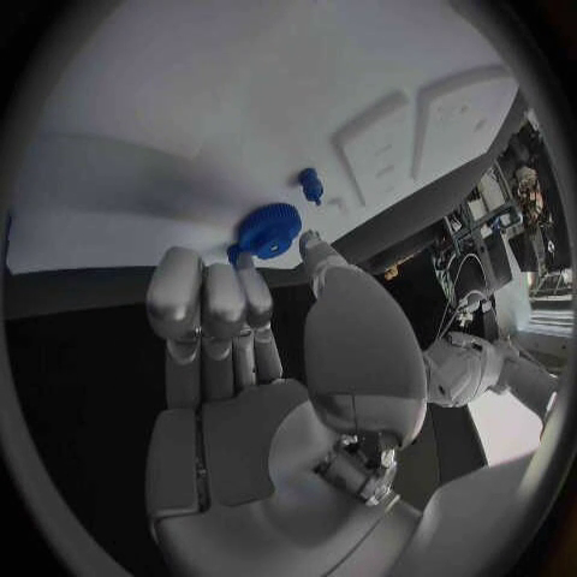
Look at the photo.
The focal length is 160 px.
As far as I can tell, the spot at pixel (215,149) is 6.6 centimetres from the camera.
Between the spot at pixel (241,192) and the blue gear near (268,230), the one closer to the camera is the spot at pixel (241,192).
Of the spot at pixel (296,210) and the spot at pixel (257,178), the more distant from the viewpoint is the spot at pixel (296,210).
